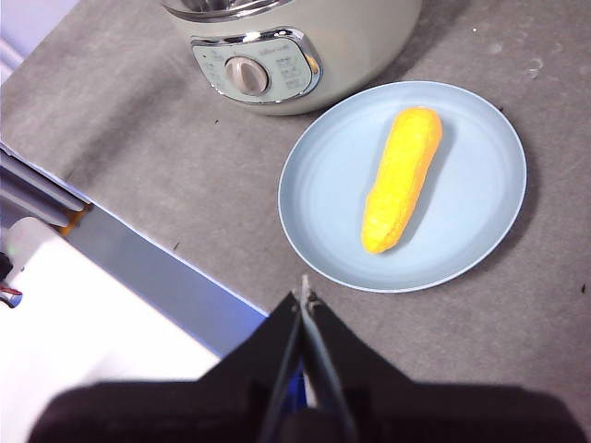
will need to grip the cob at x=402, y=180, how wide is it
Probably around 0.038 metres.
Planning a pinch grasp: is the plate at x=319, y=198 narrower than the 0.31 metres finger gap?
Yep
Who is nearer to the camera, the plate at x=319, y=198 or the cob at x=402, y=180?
Should be the cob.
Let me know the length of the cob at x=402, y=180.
0.130 metres or so.
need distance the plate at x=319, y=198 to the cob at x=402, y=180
roughly 0.083 metres
